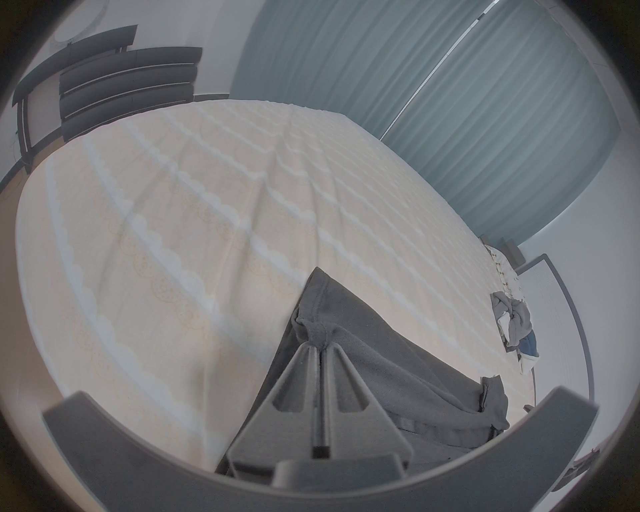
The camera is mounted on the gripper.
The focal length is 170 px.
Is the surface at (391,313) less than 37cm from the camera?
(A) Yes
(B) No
(A)
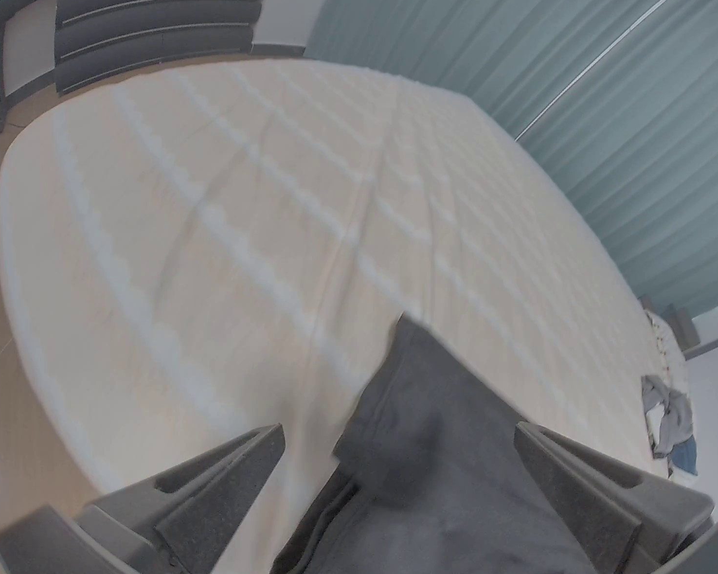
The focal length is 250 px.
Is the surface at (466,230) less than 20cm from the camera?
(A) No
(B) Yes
(A)
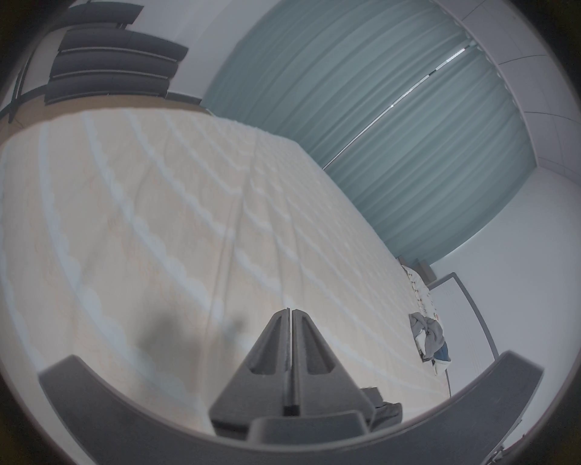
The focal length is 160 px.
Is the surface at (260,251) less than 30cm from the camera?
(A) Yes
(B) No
(A)
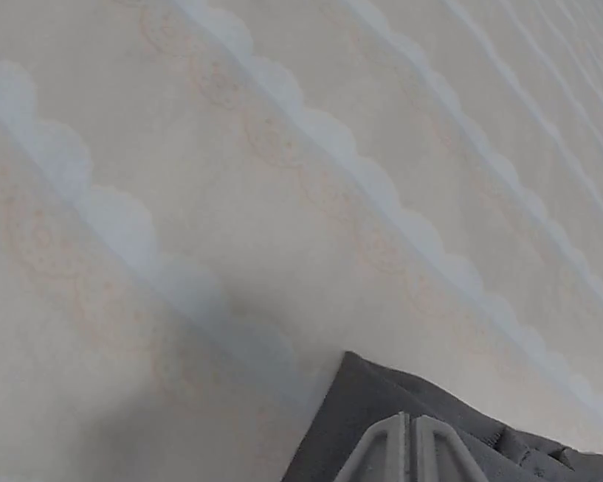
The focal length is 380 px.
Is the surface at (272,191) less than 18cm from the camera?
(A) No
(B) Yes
(B)
